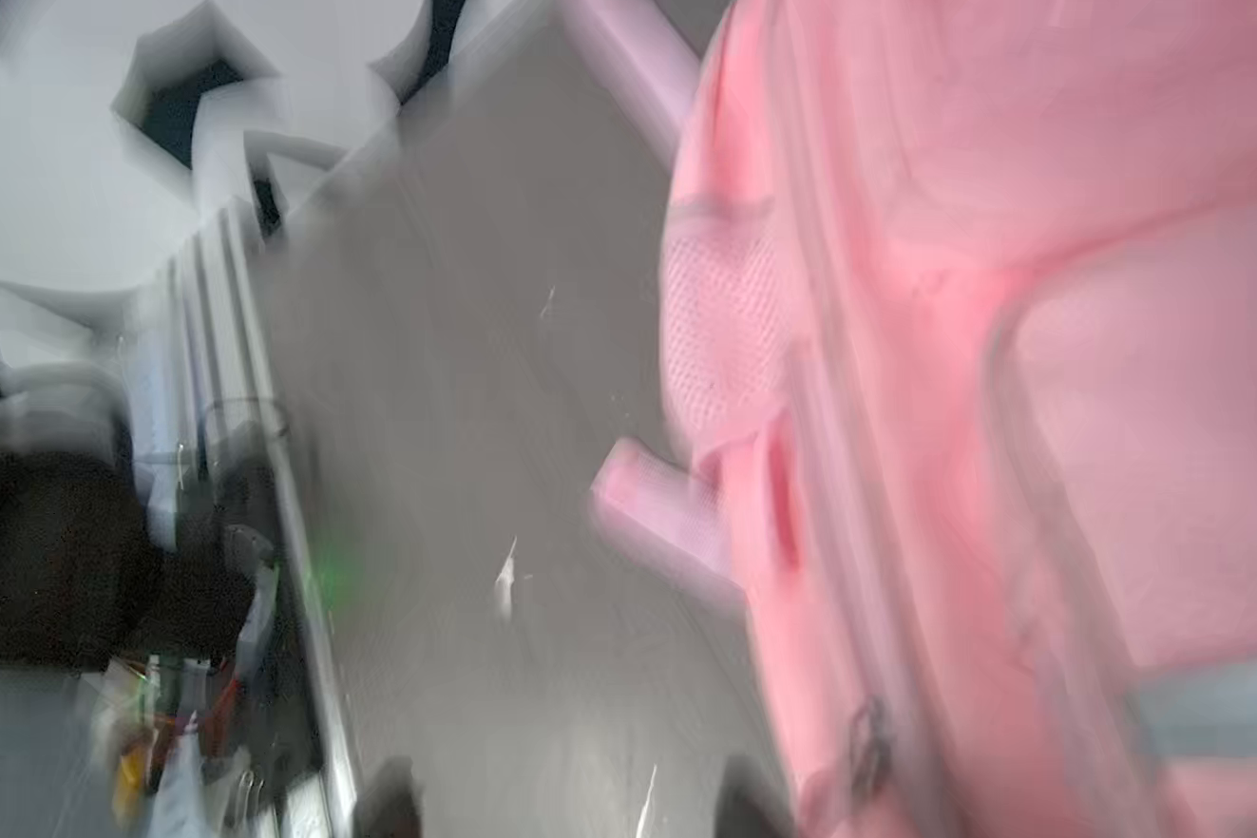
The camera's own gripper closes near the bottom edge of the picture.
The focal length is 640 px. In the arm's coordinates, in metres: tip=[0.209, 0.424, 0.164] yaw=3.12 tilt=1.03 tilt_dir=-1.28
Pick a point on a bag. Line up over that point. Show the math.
Bag: at (1127, 416)
Spot straight below the gripper: (769, 809)
Offset right in the picture ≈ 0.091 m
Offset up in the picture ≈ 0.054 m
Picture right, in the arm's axes = (cos(yaw), sin(yaw)) = (cos(3.12), sin(3.12)) = (-1.000, 0.022)
Picture up, in the arm's axes = (-sin(yaw), cos(yaw)) = (-0.022, -1.000)
Move = offset right × picture right + offset up × picture up = 0.091 × (-1.000, 0.022) + 0.054 × (-0.022, -1.000) = (-0.092, -0.052) m
Goal = tip + move = (0.209, 0.424) + (-0.092, -0.052) = (0.117, 0.372) m
Distance to move = √((-0.092)² + (-0.052)²) = 0.106 m
Already lined up (within 0.02 m)? 0.106 ≥ 0.02, so no
